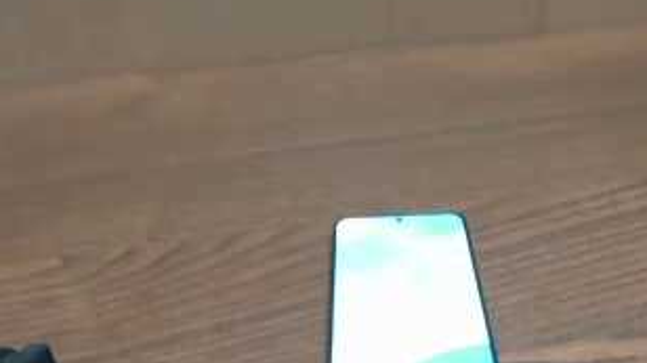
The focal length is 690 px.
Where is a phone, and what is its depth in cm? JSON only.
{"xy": [414, 338], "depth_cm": 31.6}
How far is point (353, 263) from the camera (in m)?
0.36
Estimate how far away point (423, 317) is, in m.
0.33
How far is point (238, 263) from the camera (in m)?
0.38
